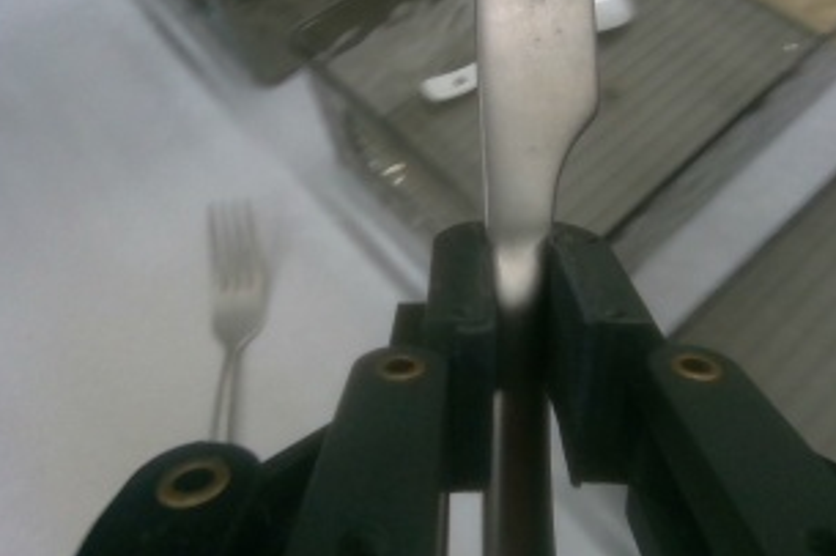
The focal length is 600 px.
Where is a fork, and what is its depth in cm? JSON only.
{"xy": [239, 261], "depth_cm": 27.5}
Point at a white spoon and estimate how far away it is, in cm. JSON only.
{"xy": [615, 9], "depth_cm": 32.5}
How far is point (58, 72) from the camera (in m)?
0.342
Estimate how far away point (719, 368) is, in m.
0.067
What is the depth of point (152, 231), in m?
0.286
